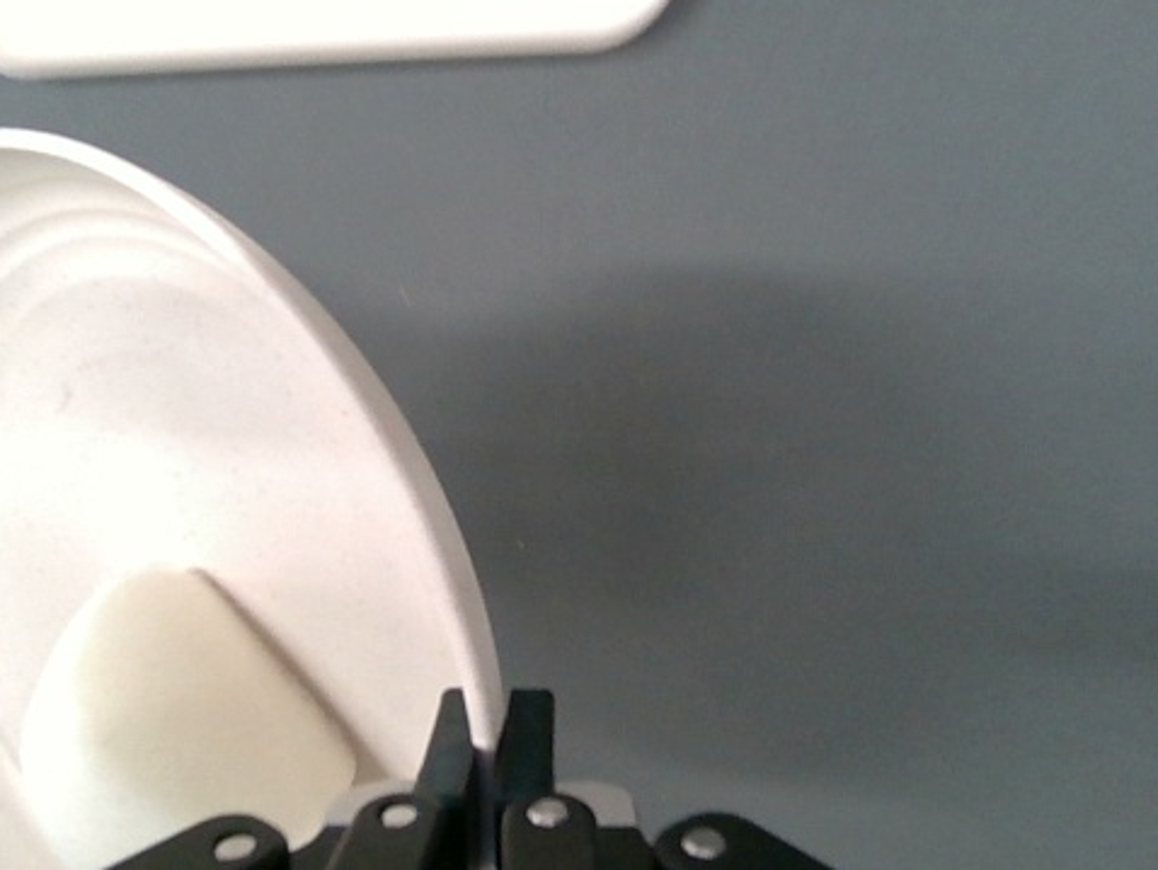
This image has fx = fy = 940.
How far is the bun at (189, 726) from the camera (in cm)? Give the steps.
True size: about 6.0 cm
Opposite edges: (51, 845), (279, 650)
Apparent size = sqrt((279 - 51)^2 + (845 - 650)^2) = 300 px
Depth = focal length * true size / apparent size = 940 * 6.0 / 300 = 18.8 cm
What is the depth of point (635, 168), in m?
0.336
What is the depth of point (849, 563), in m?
0.360
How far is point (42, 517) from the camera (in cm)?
20.8
